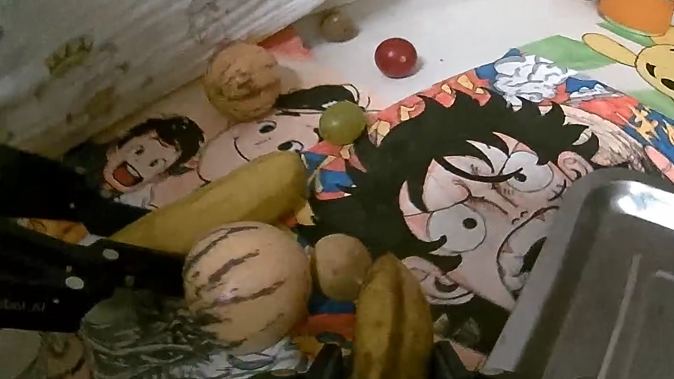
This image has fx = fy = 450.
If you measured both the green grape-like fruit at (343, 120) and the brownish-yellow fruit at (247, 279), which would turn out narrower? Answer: the green grape-like fruit
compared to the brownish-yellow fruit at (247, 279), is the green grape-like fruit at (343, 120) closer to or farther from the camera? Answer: farther
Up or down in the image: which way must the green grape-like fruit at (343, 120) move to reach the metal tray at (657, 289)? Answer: down
